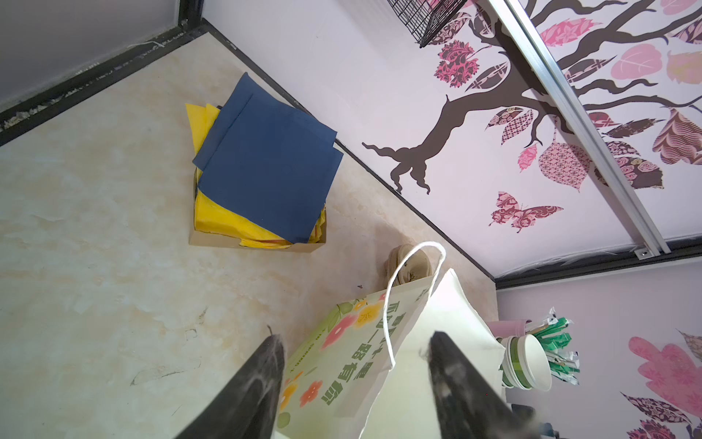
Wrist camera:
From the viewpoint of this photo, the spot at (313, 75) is 0.578m away.
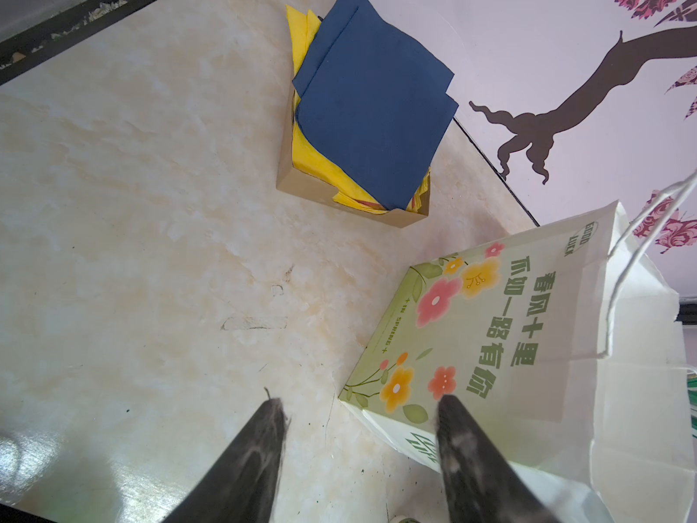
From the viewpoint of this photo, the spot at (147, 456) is 0.264m away.
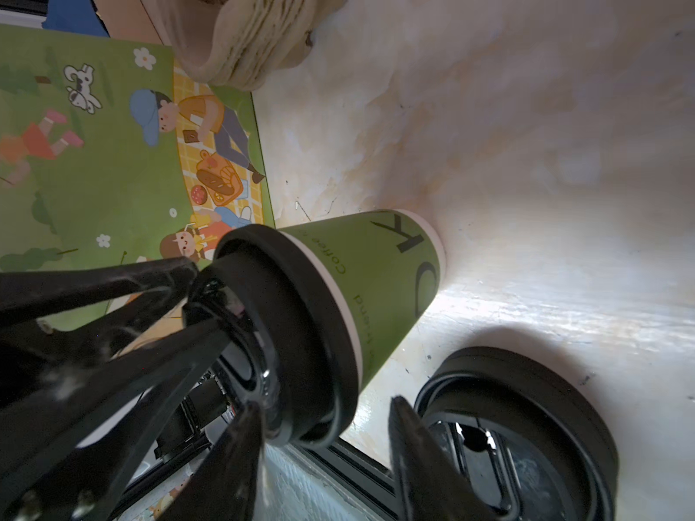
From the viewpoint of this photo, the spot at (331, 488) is 0.357m away.
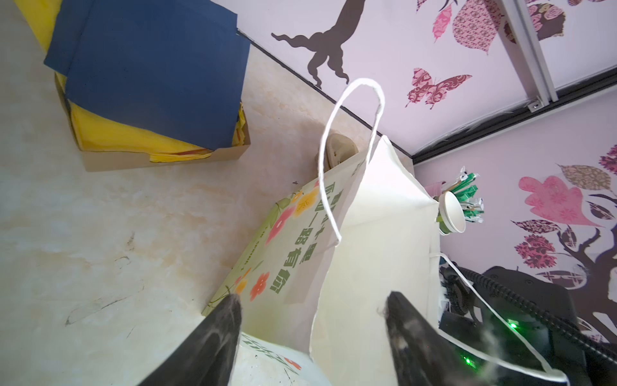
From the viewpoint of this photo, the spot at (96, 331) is 0.242m away.
